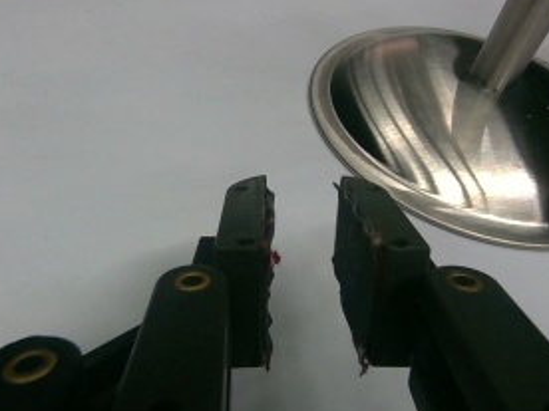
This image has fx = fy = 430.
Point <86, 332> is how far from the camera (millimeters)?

Around 115 millimeters

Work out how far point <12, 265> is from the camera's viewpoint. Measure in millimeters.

Around 125 millimeters

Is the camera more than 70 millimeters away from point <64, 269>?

Yes

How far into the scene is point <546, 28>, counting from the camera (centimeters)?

Around 15.8 centimeters

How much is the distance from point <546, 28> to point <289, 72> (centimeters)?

Around 10.3 centimeters

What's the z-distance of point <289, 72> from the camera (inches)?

Around 8.1 inches

